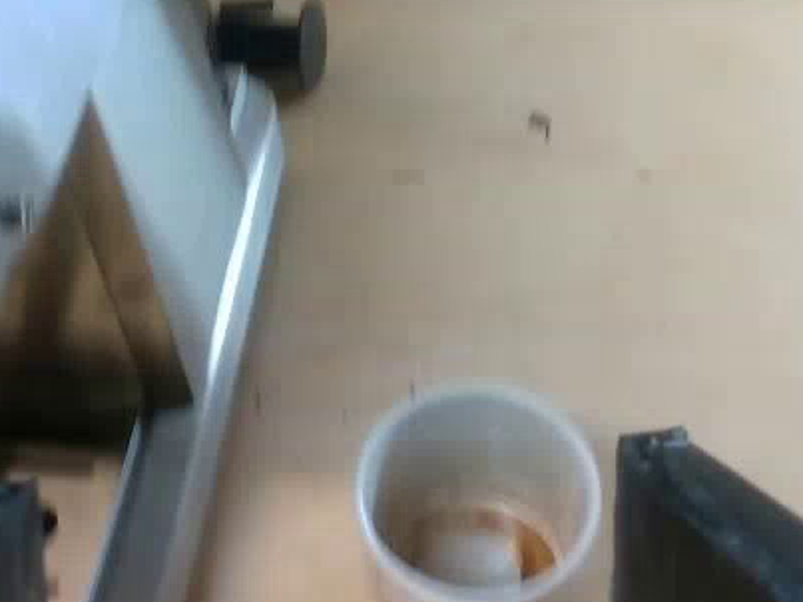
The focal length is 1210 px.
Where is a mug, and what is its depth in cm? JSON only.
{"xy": [477, 479], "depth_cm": 47.5}
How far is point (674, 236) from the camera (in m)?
0.576
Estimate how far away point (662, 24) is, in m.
0.655
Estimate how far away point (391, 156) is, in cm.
62.2
